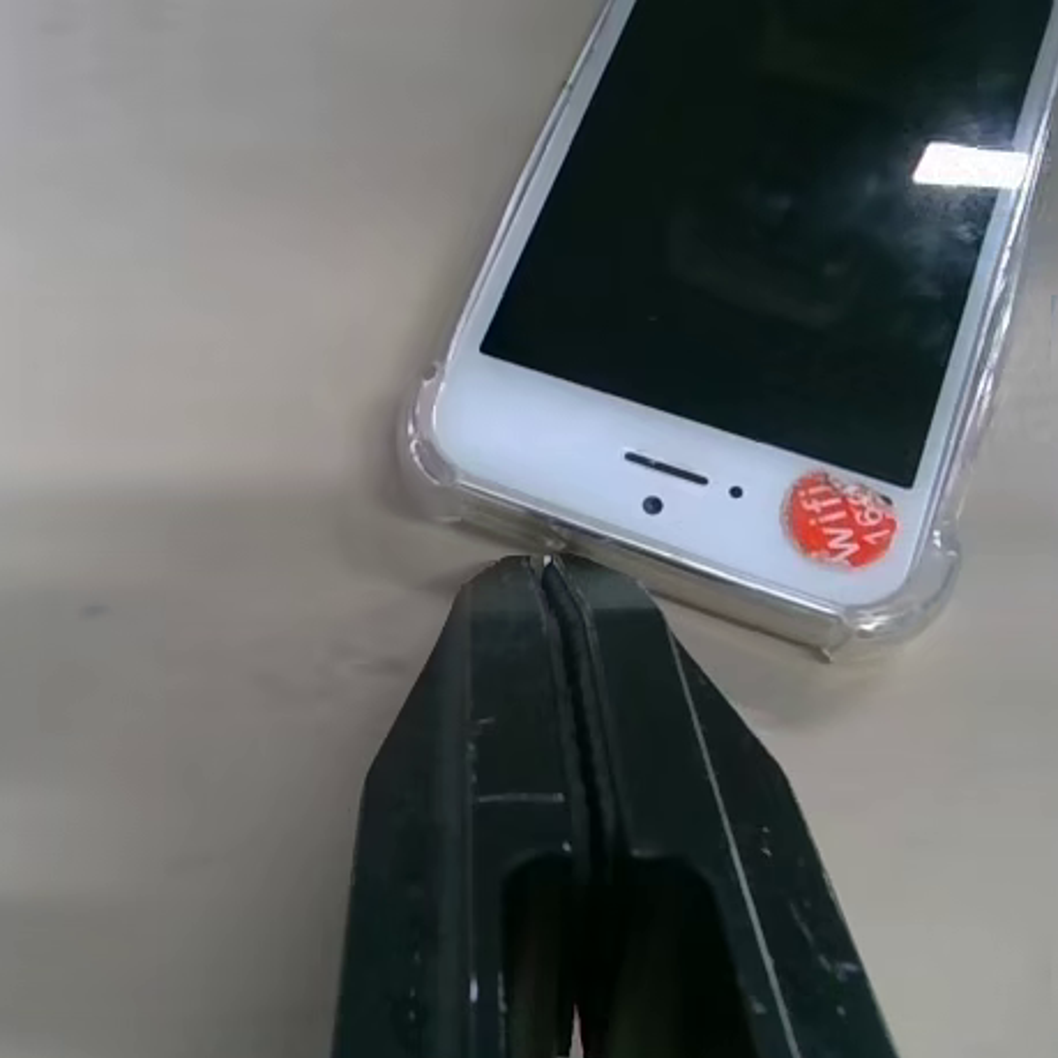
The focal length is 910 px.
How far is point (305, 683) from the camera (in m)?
0.099
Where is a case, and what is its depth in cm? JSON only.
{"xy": [837, 632], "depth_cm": 9.6}
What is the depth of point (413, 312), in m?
0.114
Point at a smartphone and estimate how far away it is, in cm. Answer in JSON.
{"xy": [715, 369], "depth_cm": 10.5}
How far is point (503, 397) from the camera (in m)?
0.105
